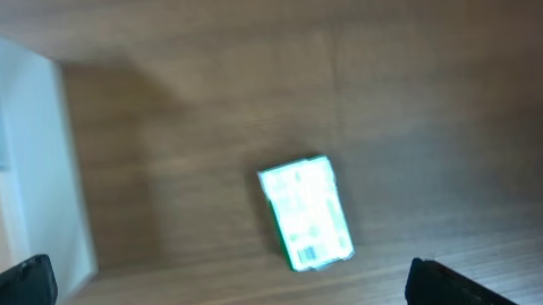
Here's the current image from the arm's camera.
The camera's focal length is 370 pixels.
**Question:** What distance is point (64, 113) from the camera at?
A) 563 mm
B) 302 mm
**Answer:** B) 302 mm

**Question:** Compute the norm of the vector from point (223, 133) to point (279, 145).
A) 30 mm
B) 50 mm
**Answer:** B) 50 mm

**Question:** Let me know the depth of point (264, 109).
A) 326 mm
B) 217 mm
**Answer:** A) 326 mm

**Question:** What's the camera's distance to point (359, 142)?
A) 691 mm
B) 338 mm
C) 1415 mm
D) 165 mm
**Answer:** B) 338 mm

